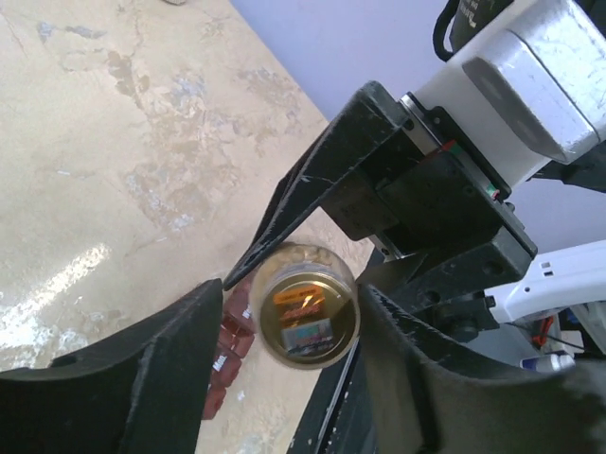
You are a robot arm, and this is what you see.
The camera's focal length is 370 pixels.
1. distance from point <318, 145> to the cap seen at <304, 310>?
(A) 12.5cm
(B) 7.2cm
(B) 7.2cm
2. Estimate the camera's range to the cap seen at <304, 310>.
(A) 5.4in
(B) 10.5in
(A) 5.4in
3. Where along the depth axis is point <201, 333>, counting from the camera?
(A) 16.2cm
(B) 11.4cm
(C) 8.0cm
(B) 11.4cm
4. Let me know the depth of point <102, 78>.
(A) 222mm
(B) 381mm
(B) 381mm
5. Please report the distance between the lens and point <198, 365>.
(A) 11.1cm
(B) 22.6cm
(A) 11.1cm
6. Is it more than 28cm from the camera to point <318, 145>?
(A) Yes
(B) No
(B) No
